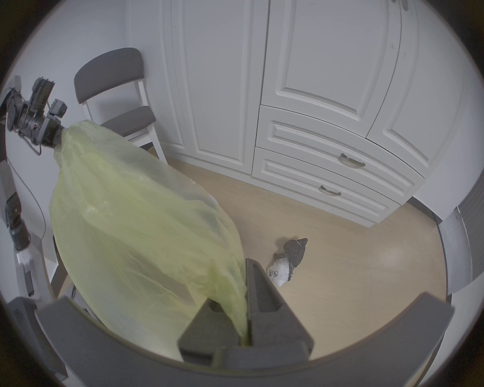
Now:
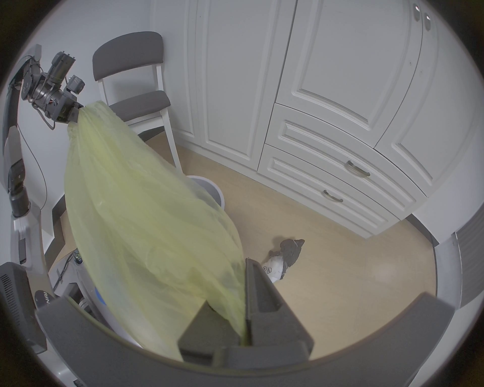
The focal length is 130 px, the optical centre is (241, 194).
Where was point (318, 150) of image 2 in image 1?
[309, 147]
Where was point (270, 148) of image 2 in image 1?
[261, 151]
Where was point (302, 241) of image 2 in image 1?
[305, 240]
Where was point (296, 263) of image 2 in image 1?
[301, 263]
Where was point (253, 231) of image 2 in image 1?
[255, 235]
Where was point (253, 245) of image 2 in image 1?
[256, 250]
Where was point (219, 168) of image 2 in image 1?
[213, 176]
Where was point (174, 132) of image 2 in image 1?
[163, 146]
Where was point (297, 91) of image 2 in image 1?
[281, 90]
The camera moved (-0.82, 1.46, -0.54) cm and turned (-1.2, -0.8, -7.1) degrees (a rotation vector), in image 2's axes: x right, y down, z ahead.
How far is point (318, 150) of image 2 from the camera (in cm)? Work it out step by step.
Same point in image 1: (309, 147)
Lens distortion: too large to triangulate
Depth: about 45.2 cm
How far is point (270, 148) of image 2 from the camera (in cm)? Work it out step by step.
Same point in image 1: (261, 151)
Lens distortion: small
Corrected for the turn = (261, 151) rotated by (1.2, 0.8, 7.1) degrees = (268, 151)
Parallax in y = 151 - 148 = 3 px, too small to triangulate
Depth: about 56.5 cm
